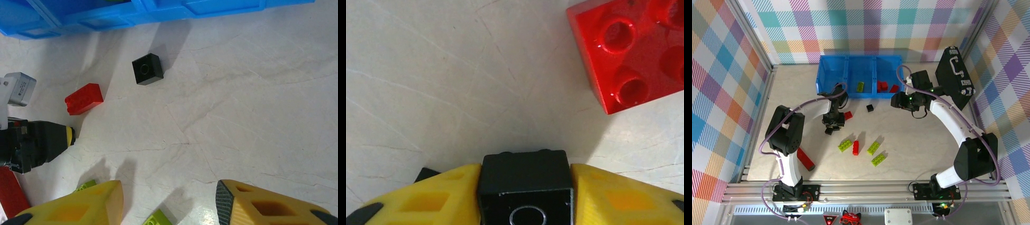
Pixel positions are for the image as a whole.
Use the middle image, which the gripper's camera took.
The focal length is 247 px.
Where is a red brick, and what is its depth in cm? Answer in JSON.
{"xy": [652, 68], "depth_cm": 6.7}
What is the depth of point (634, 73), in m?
0.066
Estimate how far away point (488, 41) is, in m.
0.084
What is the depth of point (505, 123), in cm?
9.6
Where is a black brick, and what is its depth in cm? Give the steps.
Pixel: (524, 202)
Endpoints: (477, 191), (573, 191)
Span in pixels = 573 − 477 = 96 px
Real span ≈ 3.0 cm
Depth = focal length × real span / span in pixels = 247 × 3.0 / 96 = 7.7 cm
